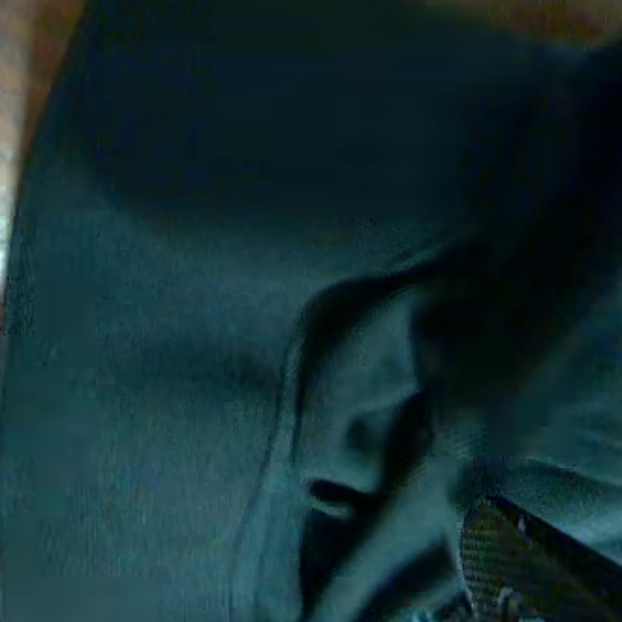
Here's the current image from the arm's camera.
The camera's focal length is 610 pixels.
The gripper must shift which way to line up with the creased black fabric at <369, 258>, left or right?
Confirmed: right.

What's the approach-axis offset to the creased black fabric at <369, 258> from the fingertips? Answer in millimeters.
49 millimeters more.

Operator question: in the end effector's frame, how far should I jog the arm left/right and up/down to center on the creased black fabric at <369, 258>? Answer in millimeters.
Shift 32 millimeters to the right and 27 millimeters up.

